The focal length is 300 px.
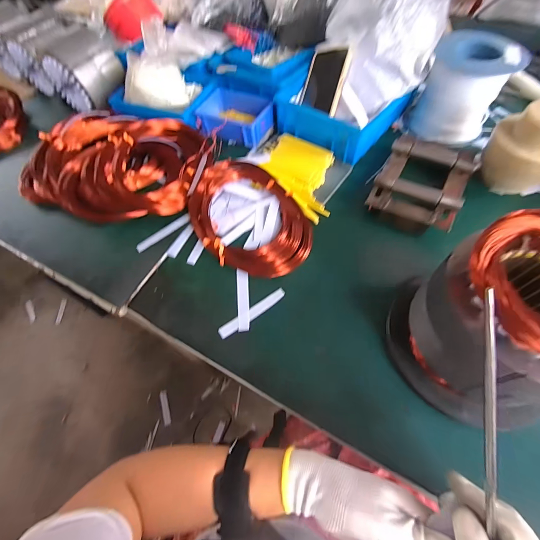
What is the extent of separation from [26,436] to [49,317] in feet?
1.577

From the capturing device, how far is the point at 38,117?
717 millimetres

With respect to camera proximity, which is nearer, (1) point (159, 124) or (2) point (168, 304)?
(2) point (168, 304)

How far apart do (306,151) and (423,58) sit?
240mm

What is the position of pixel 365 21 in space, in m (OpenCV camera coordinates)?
(0.157, -0.413, 0.476)

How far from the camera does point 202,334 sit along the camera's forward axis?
1.390ft

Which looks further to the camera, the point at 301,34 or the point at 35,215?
the point at 301,34

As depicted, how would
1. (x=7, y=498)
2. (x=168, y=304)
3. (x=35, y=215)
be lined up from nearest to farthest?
(x=168, y=304) < (x=35, y=215) < (x=7, y=498)

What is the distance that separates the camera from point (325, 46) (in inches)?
22.51

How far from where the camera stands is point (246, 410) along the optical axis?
3.633 feet

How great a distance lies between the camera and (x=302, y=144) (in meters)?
0.574

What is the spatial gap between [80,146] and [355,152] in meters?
0.519

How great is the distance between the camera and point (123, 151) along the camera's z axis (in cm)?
52.4

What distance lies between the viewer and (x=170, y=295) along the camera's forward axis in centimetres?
46.0

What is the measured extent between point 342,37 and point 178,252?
50.5 cm

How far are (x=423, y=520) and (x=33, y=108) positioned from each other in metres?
1.086

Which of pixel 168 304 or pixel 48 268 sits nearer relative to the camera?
pixel 168 304

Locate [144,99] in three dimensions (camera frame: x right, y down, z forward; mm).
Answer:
(-267, -363, 608)

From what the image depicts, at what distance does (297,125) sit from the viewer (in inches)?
22.85

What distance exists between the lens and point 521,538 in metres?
0.233

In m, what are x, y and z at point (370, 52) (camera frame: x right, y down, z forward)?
(0.167, -0.364, 0.482)

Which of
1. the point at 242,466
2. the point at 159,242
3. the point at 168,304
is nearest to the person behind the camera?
the point at 242,466

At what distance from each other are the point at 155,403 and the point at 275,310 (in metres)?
0.912
